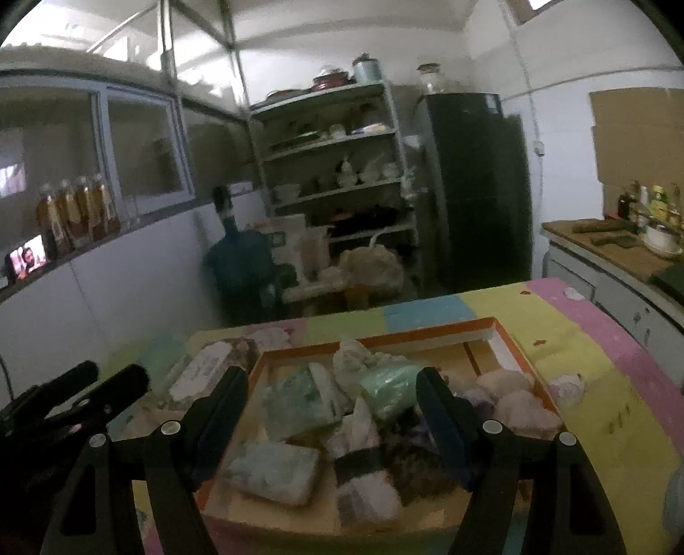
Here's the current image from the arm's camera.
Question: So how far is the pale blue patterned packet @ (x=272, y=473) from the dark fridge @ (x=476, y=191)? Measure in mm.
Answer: approx. 1891 mm

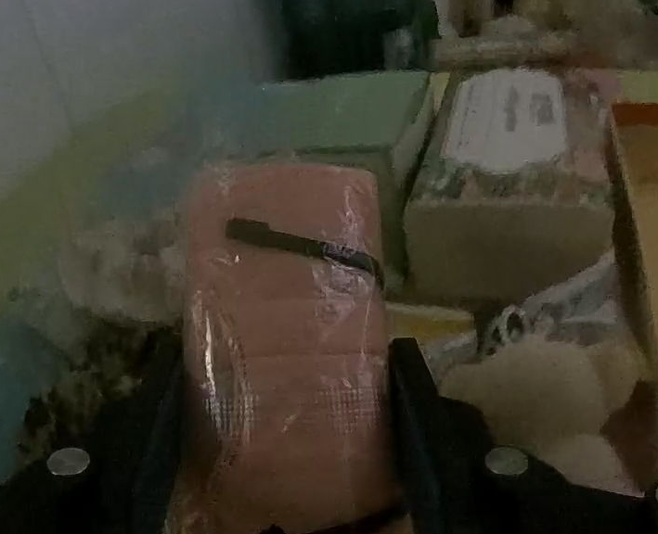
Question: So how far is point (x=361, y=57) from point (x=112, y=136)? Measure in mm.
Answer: approx. 624 mm

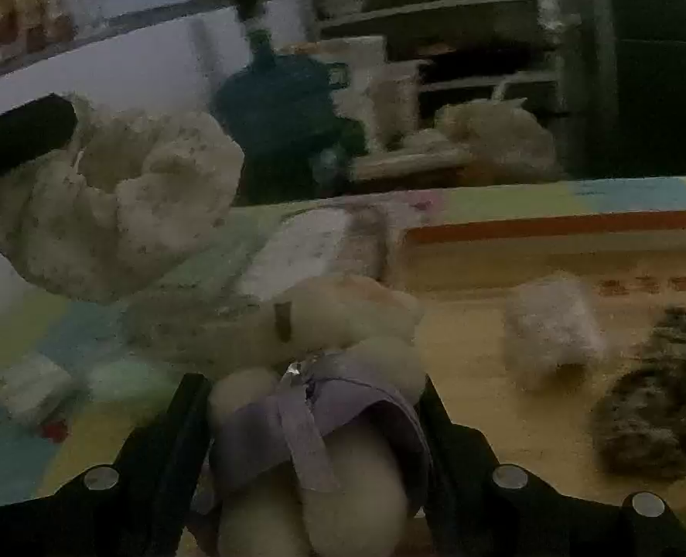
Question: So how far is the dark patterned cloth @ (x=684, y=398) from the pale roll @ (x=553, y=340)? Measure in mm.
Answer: approx. 77 mm

